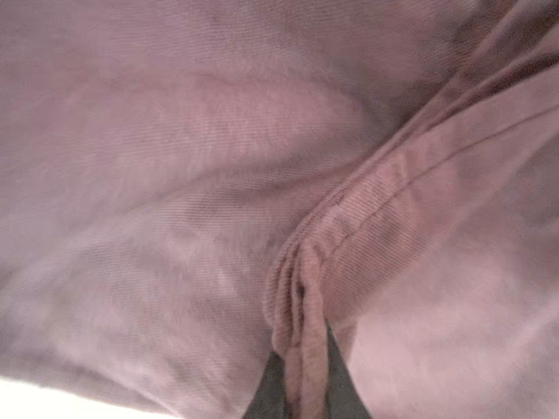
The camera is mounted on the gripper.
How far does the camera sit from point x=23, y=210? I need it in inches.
About 4in from the camera.
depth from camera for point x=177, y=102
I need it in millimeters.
Approximately 97mm.
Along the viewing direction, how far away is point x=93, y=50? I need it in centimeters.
The camera is 10cm from point x=93, y=50.
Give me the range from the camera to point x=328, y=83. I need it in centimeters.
That's 10cm.
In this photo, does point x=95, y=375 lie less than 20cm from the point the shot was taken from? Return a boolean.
True
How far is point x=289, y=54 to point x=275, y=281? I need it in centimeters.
The distance is about 9cm.
